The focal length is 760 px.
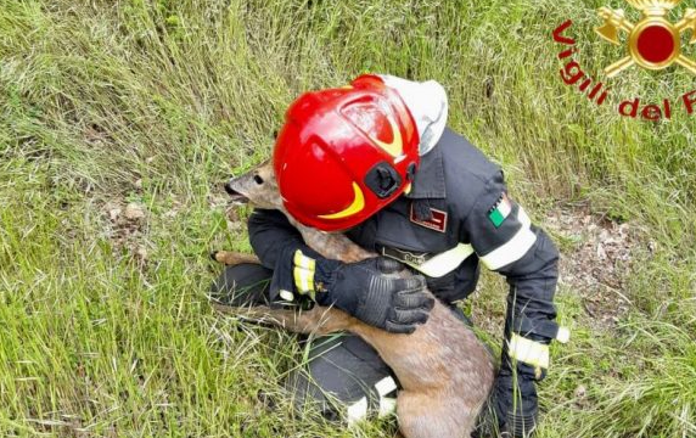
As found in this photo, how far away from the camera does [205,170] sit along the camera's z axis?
398 cm

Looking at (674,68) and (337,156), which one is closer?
(337,156)

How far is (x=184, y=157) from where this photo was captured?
4082mm

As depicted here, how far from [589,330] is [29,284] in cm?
250

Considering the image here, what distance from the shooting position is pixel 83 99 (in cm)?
421

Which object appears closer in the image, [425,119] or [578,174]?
[425,119]

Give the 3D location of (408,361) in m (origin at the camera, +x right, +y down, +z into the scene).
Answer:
(0.23, 0.54, 2.87)

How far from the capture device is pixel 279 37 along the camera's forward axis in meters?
4.55

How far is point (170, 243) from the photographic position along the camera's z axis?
345cm

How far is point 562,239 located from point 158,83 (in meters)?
2.45

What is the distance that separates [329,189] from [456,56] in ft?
7.78

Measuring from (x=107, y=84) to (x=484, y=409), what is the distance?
2.67 metres

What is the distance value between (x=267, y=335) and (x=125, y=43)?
2.10m

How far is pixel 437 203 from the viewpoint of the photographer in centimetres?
269

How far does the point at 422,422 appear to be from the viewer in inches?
113

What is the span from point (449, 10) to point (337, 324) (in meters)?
2.44

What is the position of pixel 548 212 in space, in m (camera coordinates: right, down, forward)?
(1.18, -0.04, 4.45)

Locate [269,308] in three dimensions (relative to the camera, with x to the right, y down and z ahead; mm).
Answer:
(-324, 370, 3143)

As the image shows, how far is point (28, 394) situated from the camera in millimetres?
2723

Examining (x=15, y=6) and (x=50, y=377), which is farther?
(x=15, y=6)

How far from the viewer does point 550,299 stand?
276cm
